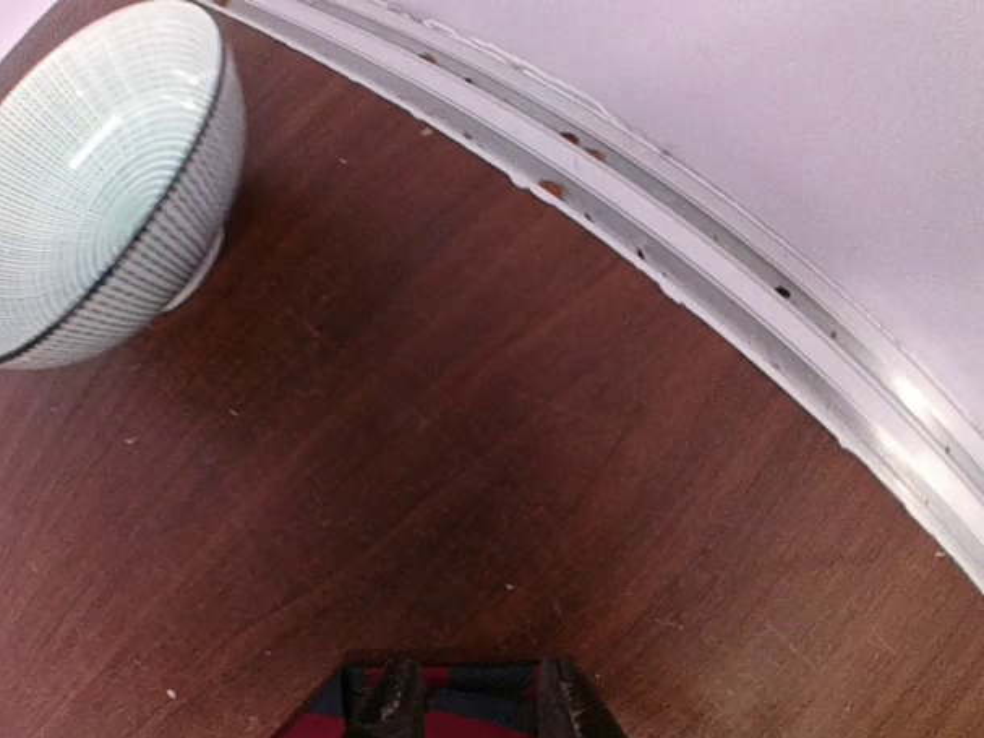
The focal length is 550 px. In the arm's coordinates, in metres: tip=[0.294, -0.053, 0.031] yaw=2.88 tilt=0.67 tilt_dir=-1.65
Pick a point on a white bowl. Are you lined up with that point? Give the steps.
White bowl: pixel (93, 193)
Spot straight below the gripper: (497, 649)
Gap right in the image ≈ -0.128 m
Gap up in the image ≈ 0.130 m
Image right, in the arm's axes = (cos(yaw), sin(yaw)) = (cos(2.88), sin(2.88)) = (-0.966, 0.259)
Image up, in the arm's axes = (-sin(yaw), cos(yaw)) = (-0.259, -0.966)
Move = gap right * image right + gap up * image up = -0.128 * (-0.966, 0.259) + 0.130 * (-0.259, -0.966) = (0.090, -0.159) m
New position = tip + move = (0.294, -0.053) + (0.090, -0.159) = (0.384, -0.212) m
Distance to move = sqrt(0.090^2 + (-0.159)^2) = 0.183 m
Lined up (within 0.02 m)? 0.183 >= 0.02, so no
